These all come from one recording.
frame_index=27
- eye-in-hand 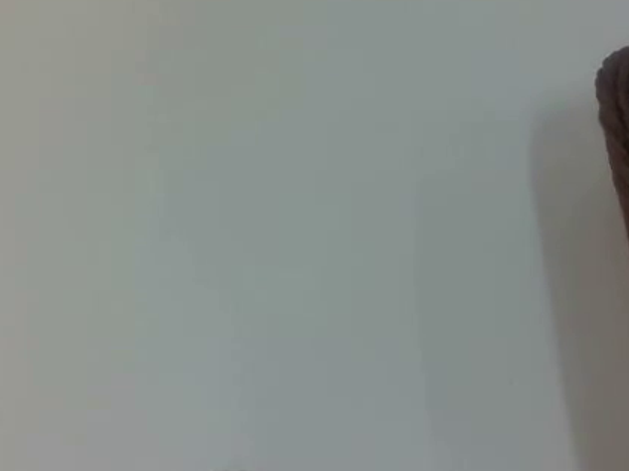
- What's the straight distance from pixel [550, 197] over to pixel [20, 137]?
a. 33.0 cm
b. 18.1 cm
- a
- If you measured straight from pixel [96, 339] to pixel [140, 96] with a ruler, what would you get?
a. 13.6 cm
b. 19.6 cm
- b
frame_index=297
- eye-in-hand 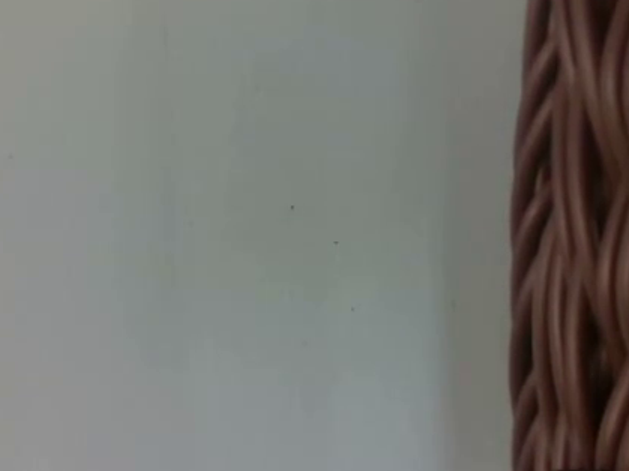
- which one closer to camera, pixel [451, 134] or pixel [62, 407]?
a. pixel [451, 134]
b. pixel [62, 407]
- b
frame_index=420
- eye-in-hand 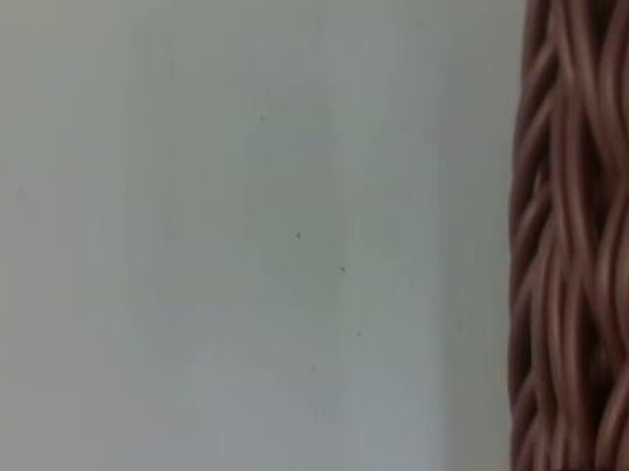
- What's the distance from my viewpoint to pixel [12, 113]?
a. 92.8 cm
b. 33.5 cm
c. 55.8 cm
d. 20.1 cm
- d
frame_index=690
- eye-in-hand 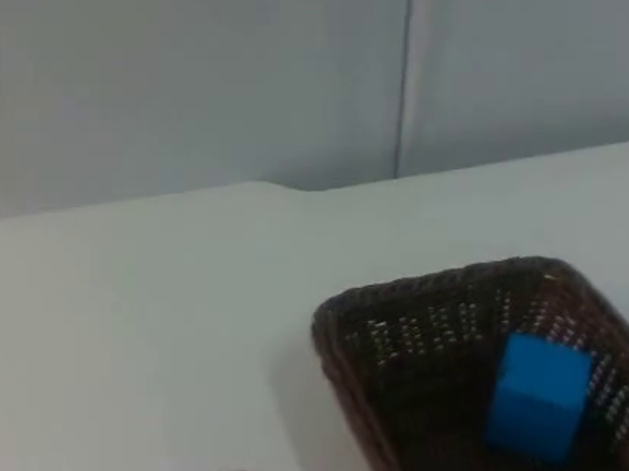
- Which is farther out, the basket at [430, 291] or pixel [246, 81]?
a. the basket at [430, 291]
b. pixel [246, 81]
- b
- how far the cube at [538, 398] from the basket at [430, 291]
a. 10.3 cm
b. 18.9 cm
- a
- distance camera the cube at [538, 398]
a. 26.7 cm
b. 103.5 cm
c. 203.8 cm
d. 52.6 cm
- d
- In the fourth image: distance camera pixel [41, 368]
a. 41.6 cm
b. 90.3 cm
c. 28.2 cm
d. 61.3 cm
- d
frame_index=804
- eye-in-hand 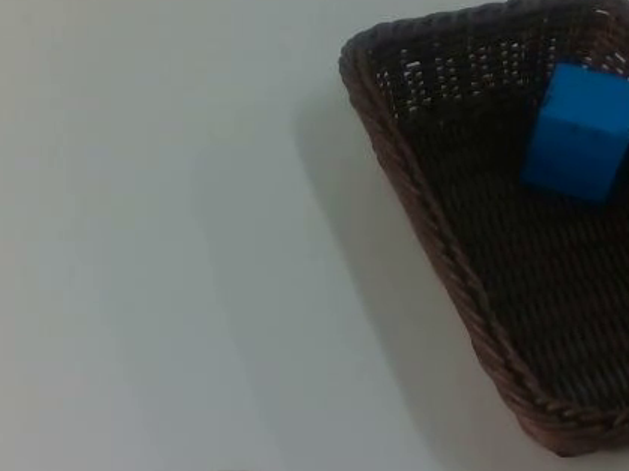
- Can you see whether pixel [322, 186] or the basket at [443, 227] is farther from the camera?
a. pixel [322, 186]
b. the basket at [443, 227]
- a
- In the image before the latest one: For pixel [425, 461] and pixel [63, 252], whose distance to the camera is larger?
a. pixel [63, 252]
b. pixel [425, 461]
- a
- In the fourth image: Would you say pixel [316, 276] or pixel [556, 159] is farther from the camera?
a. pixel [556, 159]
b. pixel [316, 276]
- a
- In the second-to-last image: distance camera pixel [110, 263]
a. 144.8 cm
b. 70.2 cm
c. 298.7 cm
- b
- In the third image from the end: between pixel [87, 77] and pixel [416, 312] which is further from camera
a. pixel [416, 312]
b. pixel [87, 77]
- a
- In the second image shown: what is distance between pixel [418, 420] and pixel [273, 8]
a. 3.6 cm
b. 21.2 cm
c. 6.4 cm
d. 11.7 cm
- d
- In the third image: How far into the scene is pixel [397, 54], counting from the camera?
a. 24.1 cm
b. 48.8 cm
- a
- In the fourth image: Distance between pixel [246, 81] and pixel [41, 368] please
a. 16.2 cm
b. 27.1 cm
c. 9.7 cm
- b
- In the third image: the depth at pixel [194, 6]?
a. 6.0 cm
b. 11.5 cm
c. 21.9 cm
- c
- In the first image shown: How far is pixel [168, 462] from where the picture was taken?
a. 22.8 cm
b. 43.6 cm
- b
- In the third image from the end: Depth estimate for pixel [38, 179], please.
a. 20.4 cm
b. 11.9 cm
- a
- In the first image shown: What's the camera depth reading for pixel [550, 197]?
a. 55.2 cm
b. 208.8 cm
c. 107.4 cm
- a
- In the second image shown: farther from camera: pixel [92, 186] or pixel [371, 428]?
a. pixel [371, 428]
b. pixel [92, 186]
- a
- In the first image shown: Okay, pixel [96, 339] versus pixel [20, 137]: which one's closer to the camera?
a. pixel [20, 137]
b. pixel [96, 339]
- b
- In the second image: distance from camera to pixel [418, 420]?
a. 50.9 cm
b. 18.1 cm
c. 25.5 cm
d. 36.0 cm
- c
